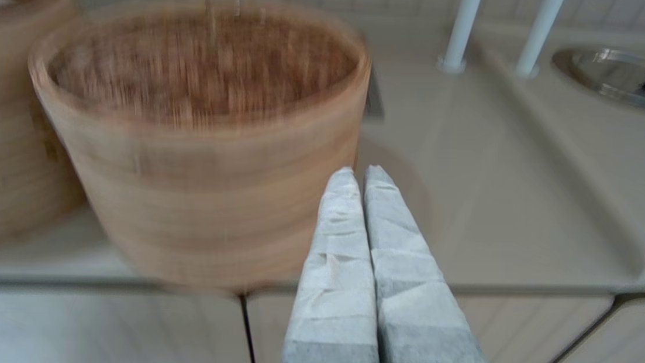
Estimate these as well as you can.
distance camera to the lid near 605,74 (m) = 0.763
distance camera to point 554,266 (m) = 0.394
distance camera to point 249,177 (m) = 0.276
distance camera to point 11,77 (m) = 0.305
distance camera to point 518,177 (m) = 0.493
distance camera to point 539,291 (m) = 0.384
